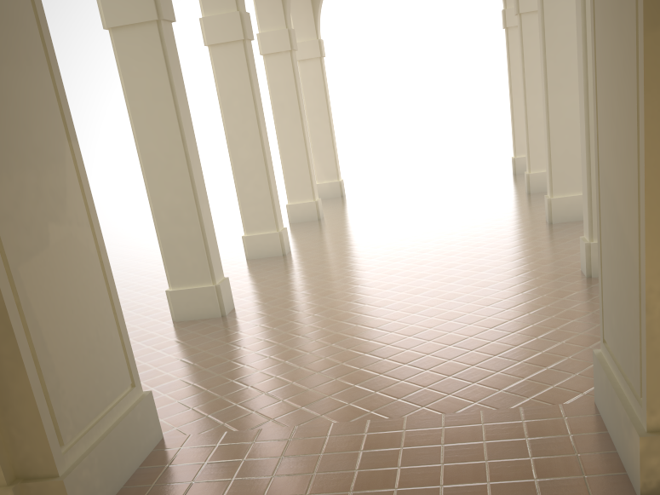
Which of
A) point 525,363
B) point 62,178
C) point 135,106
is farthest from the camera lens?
point 135,106

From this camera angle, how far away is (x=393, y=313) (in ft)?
28.9

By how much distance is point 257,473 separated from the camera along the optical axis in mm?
5197

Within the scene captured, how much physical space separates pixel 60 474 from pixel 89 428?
506 mm

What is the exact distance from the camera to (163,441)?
6.03m

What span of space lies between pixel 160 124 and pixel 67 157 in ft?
13.4

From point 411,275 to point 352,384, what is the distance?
13.4ft

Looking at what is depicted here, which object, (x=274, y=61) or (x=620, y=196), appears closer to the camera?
(x=620, y=196)

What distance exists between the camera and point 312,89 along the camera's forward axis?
20.6 metres

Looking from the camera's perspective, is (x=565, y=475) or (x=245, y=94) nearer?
(x=565, y=475)

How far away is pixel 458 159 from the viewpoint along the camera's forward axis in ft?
87.4

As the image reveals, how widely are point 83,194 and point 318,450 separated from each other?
8.29 ft

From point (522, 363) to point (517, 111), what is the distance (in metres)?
14.4

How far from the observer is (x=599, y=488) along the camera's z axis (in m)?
4.28

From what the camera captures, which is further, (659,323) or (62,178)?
(62,178)

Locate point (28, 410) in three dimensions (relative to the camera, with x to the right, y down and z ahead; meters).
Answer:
(-1.86, 1.00, 4.60)

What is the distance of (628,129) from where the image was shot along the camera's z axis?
13.4 ft

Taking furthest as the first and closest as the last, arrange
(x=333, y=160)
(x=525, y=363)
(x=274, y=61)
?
1. (x=333, y=160)
2. (x=274, y=61)
3. (x=525, y=363)

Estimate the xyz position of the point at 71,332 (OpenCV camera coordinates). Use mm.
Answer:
(-1752, 582, 5127)

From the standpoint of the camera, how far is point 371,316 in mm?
8785

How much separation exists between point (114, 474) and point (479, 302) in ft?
16.0

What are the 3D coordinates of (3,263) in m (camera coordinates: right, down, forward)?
(-1.94, 0.11, 4.58)

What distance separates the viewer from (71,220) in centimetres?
538
